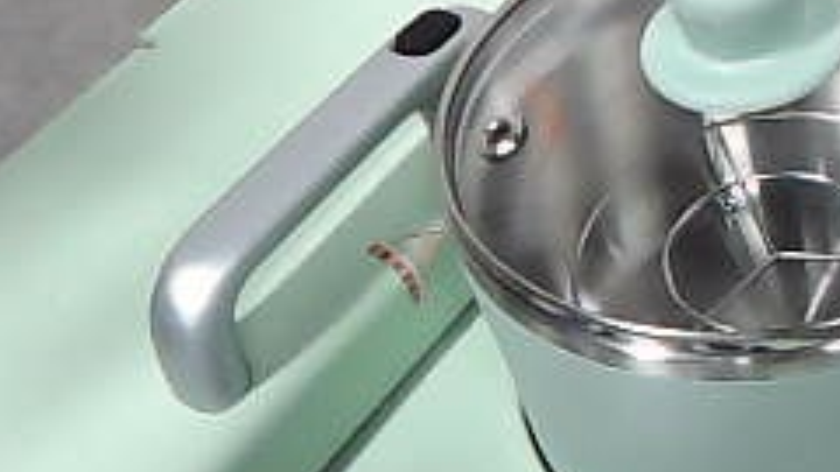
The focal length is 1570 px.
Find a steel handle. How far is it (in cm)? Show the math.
Location: (215, 256)
Endpoints: (168, 383), (392, 36)
Apparent size = √((392 − 168)² + (383 − 36)²) = 413 px
Real size ≈ 11.5 cm
Depth = focal length × real size ÷ apparent size = 1570 × 11.5 ÷ 413 = 43.7 cm
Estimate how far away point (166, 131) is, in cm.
51.1
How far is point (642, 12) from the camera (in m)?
0.420
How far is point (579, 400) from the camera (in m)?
0.359
